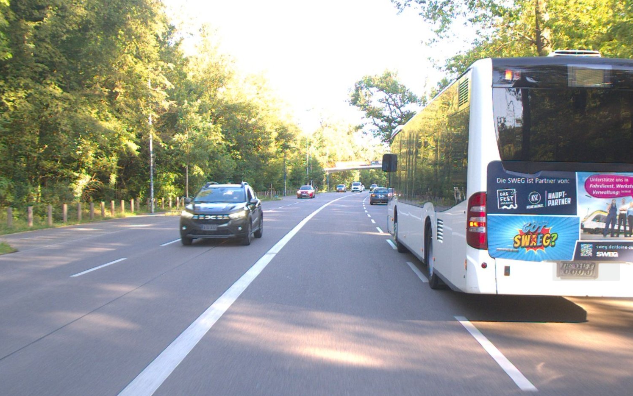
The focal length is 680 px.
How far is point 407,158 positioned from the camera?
48.3 ft

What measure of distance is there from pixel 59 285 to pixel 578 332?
8.04m

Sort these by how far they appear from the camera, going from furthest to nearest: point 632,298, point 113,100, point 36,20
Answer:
point 113,100 → point 36,20 → point 632,298

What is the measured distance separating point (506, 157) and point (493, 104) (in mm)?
528

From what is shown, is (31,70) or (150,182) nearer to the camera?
(31,70)

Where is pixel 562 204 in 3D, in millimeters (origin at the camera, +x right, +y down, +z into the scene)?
(2367, 56, 6525)

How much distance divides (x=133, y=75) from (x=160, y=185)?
46.1 feet

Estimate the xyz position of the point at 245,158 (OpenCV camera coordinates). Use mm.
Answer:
(-7209, -3827, 69679)

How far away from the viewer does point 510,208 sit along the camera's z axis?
6.59m

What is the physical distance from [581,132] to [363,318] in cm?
333

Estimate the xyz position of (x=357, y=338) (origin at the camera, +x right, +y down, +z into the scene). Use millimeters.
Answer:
(432, 1402, 7200)

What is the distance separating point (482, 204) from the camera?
278 inches

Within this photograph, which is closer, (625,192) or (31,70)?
(625,192)

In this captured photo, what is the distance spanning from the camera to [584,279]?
21.6 feet

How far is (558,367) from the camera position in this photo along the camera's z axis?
6.15 meters

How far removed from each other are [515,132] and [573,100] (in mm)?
642

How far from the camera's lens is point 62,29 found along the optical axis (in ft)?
106

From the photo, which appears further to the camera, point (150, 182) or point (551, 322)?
point (150, 182)

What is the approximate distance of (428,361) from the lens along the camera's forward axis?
630cm

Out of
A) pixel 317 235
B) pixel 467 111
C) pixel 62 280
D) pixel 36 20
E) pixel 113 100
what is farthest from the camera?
pixel 113 100

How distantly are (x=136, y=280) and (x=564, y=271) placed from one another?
24.3 ft

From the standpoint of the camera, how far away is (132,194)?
48420 mm

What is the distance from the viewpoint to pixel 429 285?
11.1 meters
